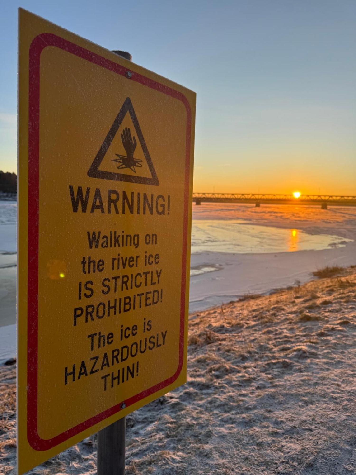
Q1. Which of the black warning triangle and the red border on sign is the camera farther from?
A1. The black warning triangle, I'd say.

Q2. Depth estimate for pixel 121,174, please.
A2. Close to 792 millimeters.

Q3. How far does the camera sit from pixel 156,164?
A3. Around 860 millimeters.

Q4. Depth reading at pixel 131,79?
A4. Around 806 millimeters.

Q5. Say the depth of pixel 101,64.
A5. Pixel 101,64 sits about 760 millimeters away.

